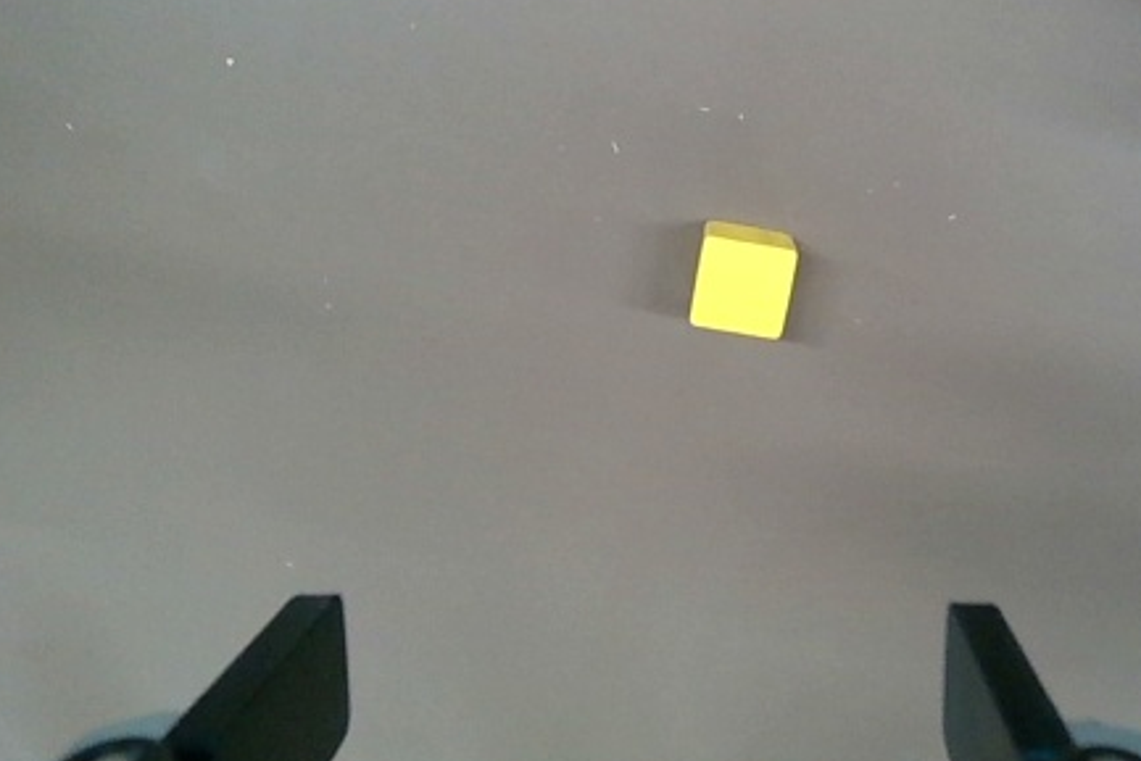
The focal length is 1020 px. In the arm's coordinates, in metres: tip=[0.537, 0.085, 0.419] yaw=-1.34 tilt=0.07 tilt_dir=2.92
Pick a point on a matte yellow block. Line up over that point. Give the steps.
Matte yellow block: at (744, 285)
Spot straight below the gripper: (717, 240)
Gap right in the image ≈ 0.014 m
Gap up in the image ≈ -0.025 m
Image right, in the arm's axes = (cos(yaw), sin(yaw)) = (cos(-1.34), sin(-1.34)) = (0.229, -0.973)
Image up, in the arm's axes = (-sin(yaw), cos(yaw)) = (0.973, 0.229)
Move = gap right × image right + gap up × image up = 0.014 × (0.229, -0.973) + (-0.025) × (0.973, 0.229) = (-0.021, -0.019) m
New position = tip + move = (0.537, 0.085) + (-0.021, -0.019) = (0.516, 0.066) m
Distance to move = √((-0.021)² + (-0.019)²) = 0.028 m
Lined up already (within 0.02 m)? 0.028 ≥ 0.02, so no
